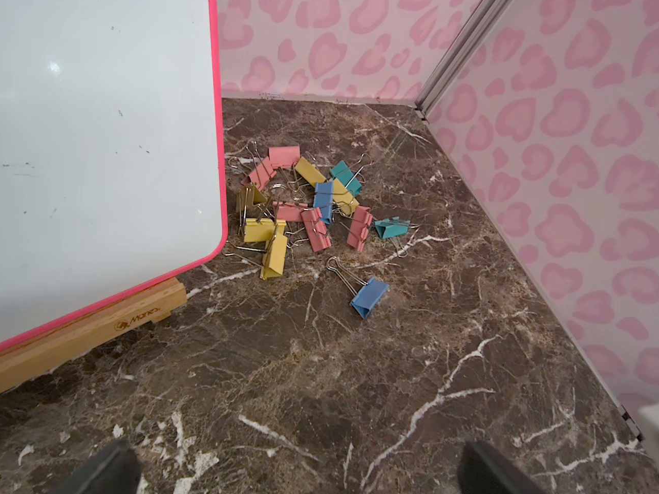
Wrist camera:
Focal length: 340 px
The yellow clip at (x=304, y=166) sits 43.5 centimetres from the gripper's fingertips.
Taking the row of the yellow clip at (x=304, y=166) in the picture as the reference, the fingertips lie below it.
